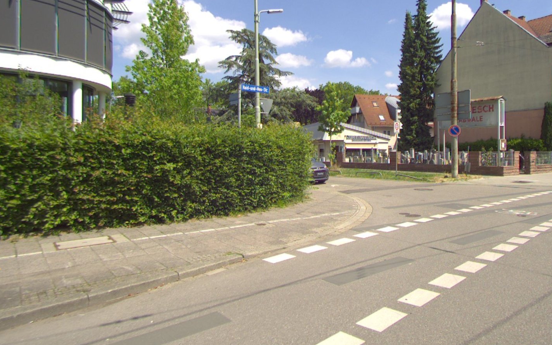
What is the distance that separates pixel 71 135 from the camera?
7.09 metres

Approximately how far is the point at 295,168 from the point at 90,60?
994 cm

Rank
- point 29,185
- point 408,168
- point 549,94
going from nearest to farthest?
point 29,185 → point 408,168 → point 549,94

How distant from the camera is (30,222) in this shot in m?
6.85

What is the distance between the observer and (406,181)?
60.6ft

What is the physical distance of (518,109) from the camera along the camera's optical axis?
3448cm

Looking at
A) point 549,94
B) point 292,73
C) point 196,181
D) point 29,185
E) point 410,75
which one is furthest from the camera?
point 292,73

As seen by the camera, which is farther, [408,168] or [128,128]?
[408,168]

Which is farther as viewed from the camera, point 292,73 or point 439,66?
point 292,73

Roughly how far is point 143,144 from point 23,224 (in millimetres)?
2297

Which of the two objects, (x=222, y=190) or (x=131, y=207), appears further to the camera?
(x=222, y=190)

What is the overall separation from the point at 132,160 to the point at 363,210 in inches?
214

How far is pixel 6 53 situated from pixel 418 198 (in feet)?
46.7

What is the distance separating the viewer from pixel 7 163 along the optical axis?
6538 mm

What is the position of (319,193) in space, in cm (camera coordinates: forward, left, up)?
(1355, -155, -69)

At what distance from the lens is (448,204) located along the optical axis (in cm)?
1060

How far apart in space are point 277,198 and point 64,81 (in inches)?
407

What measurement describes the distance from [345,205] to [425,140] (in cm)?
3510

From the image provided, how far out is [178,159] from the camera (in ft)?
26.1

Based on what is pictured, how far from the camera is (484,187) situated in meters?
15.6

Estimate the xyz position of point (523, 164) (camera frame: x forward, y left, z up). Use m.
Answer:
(26.38, -17.50, 0.50)

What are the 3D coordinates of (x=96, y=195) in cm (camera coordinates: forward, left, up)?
(724, 323, -38)

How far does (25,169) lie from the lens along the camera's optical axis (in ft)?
21.9
